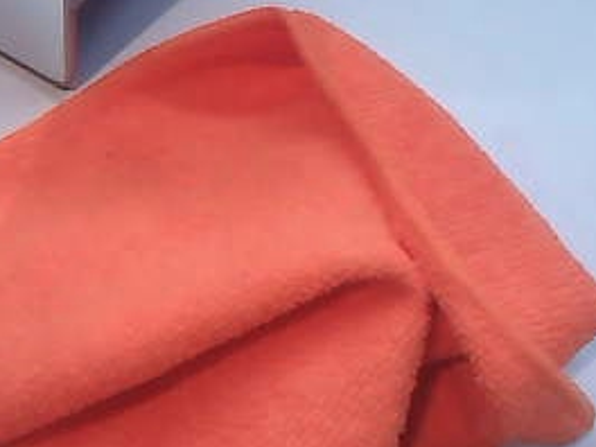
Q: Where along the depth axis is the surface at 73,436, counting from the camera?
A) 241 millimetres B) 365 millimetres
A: A
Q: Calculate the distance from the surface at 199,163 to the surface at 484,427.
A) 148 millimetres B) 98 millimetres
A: B
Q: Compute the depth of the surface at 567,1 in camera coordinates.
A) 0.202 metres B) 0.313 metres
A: B
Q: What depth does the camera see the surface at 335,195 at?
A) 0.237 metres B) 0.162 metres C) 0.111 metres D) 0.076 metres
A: A
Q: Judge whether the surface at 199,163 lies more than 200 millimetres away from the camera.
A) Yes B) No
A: A
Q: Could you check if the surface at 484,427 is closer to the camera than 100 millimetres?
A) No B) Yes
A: A
